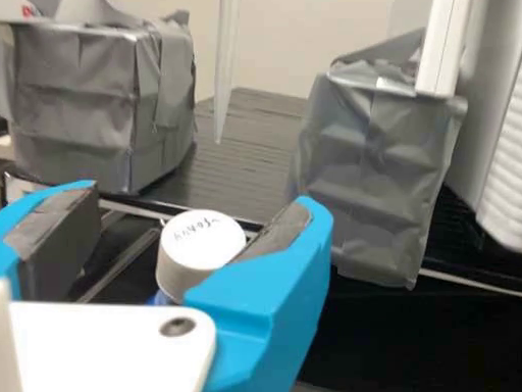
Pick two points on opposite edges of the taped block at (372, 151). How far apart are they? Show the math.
Physical size ≈ 16.5 cm
Edge pixels: (338, 271), (408, 31)
Size in pixels = √((408 - 338)² + (271 - 31)²) = 250 px
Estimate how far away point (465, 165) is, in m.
0.295
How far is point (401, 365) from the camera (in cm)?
43.1
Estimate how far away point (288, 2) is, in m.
0.820
